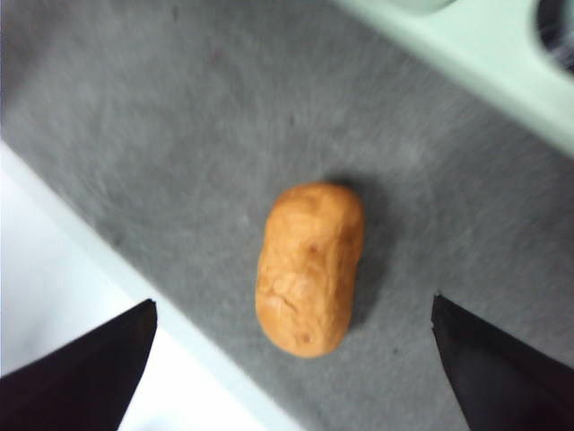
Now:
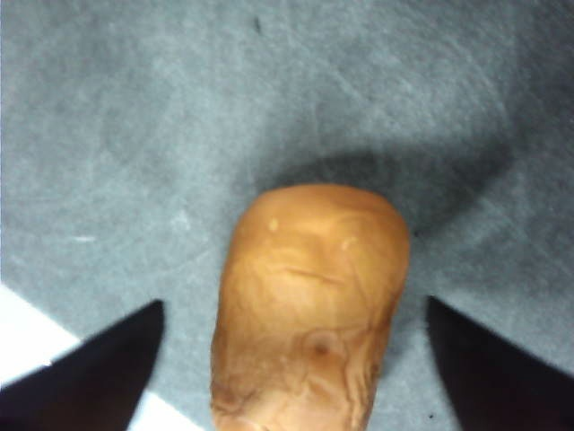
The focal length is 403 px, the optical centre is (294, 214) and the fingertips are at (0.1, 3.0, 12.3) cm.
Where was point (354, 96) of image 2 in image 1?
[340, 151]
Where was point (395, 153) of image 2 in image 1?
[361, 179]
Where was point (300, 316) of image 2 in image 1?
[302, 233]
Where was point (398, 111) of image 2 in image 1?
[362, 158]
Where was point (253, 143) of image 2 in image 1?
[286, 177]
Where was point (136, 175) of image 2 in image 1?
[222, 195]
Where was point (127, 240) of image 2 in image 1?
[212, 233]
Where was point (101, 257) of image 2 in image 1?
[194, 244]
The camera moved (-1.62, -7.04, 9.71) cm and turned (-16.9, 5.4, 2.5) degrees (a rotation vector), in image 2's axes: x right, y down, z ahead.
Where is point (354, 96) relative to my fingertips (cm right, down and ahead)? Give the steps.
In image 1: (340, 151)
Lens distortion: small
Without the rotation = (340, 151) rotated by (16.9, -5.4, -2.5) degrees = (298, 19)
Parallax in y = 19 - 96 = -77 px
Pixels from centre = 19 - 214 = -195 px
Depth = (focal length · move down - pixels from centre · move ahead) / parallax = (403 · (-7.04) - (-195) · 9.71) / (-77) = (-2837.12 - (-1893.45)) / (-77) = -943.67 / (-77) = 12.3 cm
Right of the camera = (x - centre x) · depth / focal length = (354 - 294) · 12.3 / 403 = 1.8 cm
Down from the camera = (y - centre y) · depth / focal length = (96 - 214) · 12.3 / 403 = -3.6 cm
Offset = (right, down, depth) - fingertips = (1.8, -3.6, 12.3) - (0.1, 3.0, 12.3) = (1.7, -6.6, 0.0) cm
Between the fingers? no
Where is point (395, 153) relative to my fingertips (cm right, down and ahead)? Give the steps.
In image 1: (361, 179)
Lens distortion: small
Without the rotation = (361, 179) rotated by (16.9, -5.4, -2.5) degrees = (321, 51)
Parallax in y = 51 - 153 = -102 px
Pixels from centre = 51 - 214 = -163 px
Depth = (focal length · move down - pixels from centre · move ahead) / parallax = (403 · (-7.04) - (-163) · 9.71) / (-102) = (-2837.12 - (-1582.73)) / (-102) = -1254.39 / (-102) = 12.3 cm
Right of the camera = (x - centre x) · depth / focal length = (395 - 294) · 12.3 / 403 = 3.1 cm
Down from the camera = (y - centre y) · depth / focal length = (153 - 214) · 12.3 / 403 = -1.9 cm
Offset = (right, down, depth) - fingertips = (3.1, -1.9, 12.3) - (0.1, 3.0, 12.3) = (3.0, -4.9, 0.0) cm
Between the fingers? no
